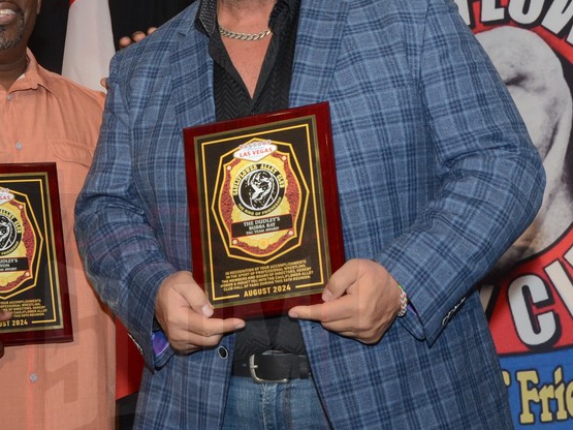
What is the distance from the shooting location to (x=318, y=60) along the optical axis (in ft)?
6.22

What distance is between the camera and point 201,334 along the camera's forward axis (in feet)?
5.78

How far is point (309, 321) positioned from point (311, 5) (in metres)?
0.56

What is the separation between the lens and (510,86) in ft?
13.2

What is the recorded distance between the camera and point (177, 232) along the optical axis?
1945 mm

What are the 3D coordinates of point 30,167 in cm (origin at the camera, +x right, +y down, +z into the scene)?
(-55, -10, 241)

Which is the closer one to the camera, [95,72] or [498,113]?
[498,113]

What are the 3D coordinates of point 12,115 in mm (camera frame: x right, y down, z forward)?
(-639, -232, 2602)

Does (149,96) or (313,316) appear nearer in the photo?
(313,316)

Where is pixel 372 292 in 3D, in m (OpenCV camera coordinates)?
(0.12, 0.11, 1.67)

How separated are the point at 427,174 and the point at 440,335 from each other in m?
0.26

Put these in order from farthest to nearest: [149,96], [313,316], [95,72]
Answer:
[95,72] > [149,96] > [313,316]

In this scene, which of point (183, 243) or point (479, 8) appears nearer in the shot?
point (183, 243)

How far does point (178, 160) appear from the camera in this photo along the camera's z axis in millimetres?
1946

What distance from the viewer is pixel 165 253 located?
1.98 m

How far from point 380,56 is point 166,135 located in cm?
40

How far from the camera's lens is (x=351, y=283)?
1.69m

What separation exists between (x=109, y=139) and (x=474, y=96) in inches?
26.8

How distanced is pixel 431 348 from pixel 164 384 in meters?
0.44

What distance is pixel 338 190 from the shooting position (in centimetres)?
180

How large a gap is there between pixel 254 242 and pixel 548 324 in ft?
7.50

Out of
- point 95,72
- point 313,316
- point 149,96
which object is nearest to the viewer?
point 313,316

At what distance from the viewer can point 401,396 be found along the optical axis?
176 centimetres
